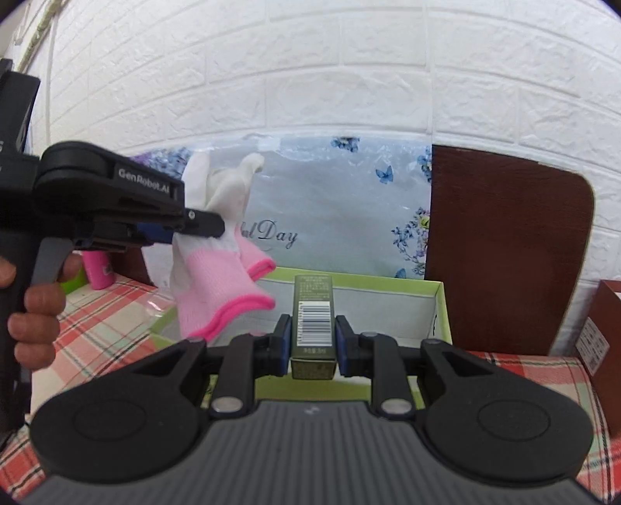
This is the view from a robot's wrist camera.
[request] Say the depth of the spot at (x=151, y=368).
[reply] 7.0 cm
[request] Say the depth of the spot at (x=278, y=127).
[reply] 33.4 cm
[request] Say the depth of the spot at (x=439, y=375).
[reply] 6.8 cm
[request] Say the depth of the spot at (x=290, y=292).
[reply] 34.9 cm
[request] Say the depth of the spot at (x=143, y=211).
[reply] 13.3 cm
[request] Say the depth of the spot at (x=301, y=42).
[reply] 28.0 cm
